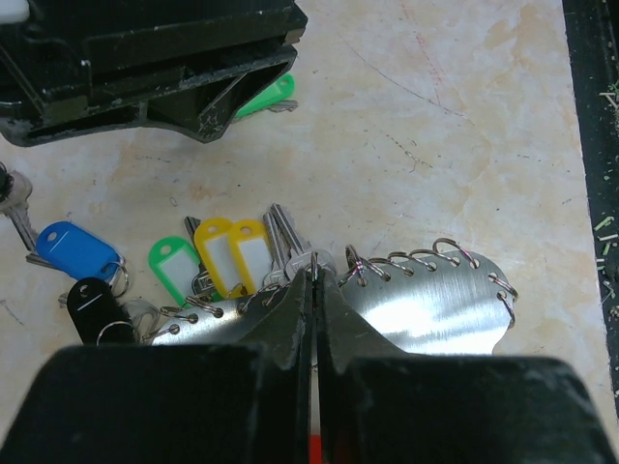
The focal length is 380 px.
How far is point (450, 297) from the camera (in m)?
0.147
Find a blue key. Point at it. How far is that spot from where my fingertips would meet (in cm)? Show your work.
Where the fingertips would meet: at (316, 281), depth ≈ 14.9 cm
Blue key: at (72, 248), depth ≈ 19.2 cm
Forward = object depth − fingertip depth = 19.2 − 14.9 = 4.3 cm
Right of the fingertips ≈ -12.6 cm
Down from the fingertips ≈ -1.1 cm
Straight-line distance = √(forward² + right² + down²) = √(4.3² + (-12.6)² + (-1.1)²) = 13.4 cm
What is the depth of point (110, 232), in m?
0.201
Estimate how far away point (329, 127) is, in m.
0.221
